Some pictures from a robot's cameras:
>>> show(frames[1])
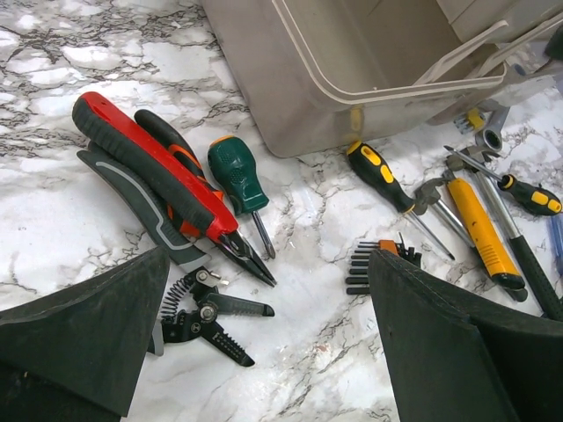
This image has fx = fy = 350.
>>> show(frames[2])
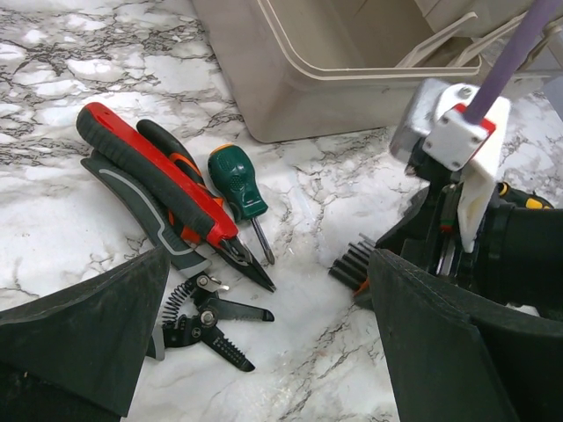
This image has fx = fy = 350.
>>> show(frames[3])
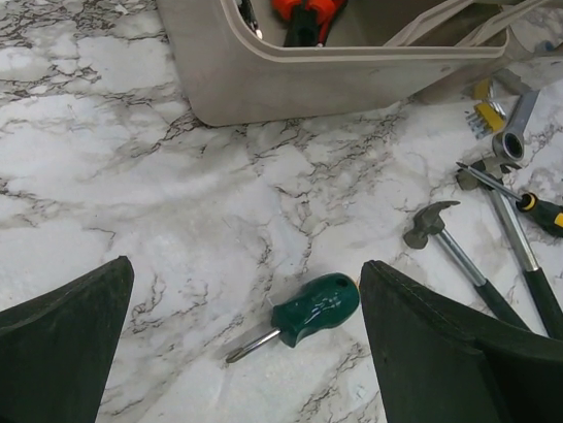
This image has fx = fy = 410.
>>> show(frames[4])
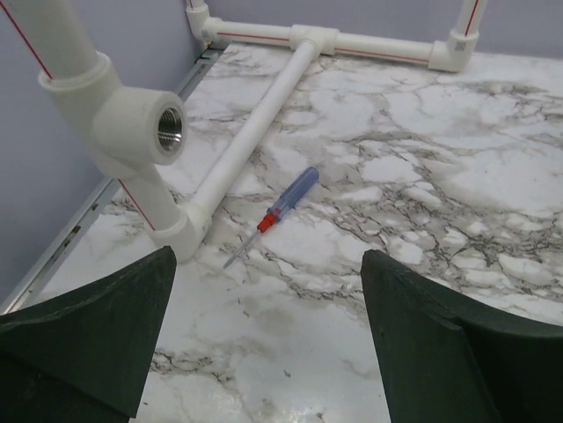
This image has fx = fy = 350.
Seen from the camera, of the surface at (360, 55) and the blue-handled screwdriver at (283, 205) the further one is the surface at (360, 55).
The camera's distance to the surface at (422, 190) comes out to 0.331 meters.
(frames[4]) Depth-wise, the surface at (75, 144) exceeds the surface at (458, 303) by 0.280 meters.
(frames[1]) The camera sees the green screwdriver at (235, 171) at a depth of 0.252 meters.
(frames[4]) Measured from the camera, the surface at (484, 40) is 0.470 meters away.
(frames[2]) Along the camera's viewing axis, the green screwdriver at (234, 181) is 0.258 meters out.
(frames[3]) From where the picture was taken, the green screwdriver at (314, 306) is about 0.253 meters away.
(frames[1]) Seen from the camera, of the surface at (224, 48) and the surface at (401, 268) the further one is the surface at (224, 48).
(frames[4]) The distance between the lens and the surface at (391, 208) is 0.320 meters.
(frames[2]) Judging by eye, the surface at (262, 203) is 0.265 meters from the camera.
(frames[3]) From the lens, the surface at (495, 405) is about 0.065 meters away.
